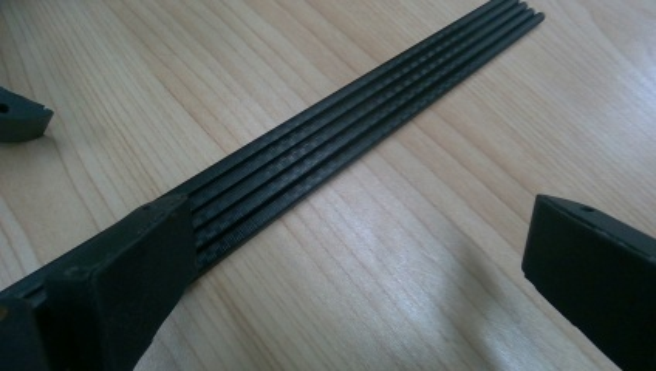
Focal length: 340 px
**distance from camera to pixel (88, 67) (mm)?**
Depth: 137 mm.

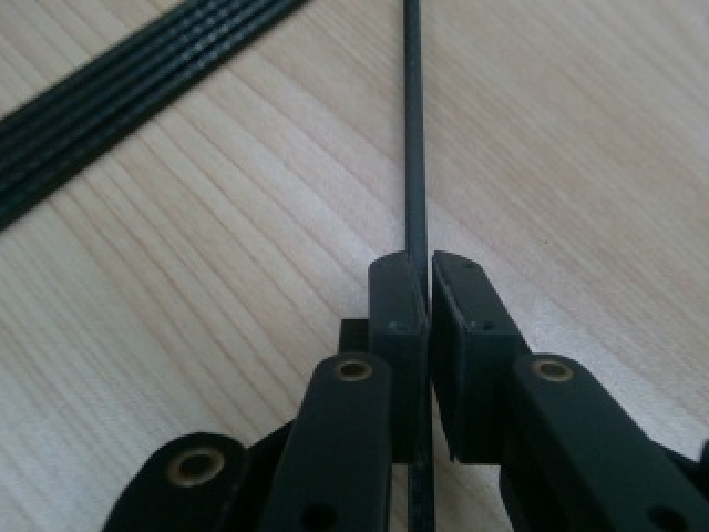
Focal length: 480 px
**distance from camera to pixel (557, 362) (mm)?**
Depth: 71 mm.

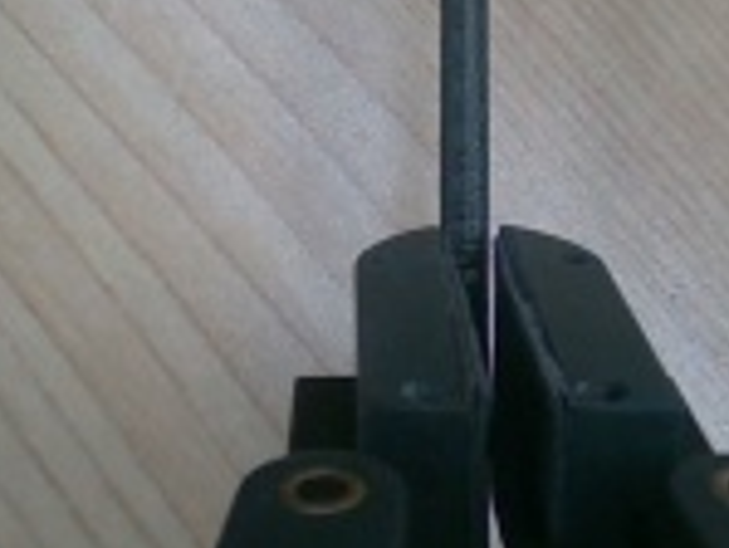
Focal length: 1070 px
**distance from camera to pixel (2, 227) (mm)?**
Depth: 143 mm.

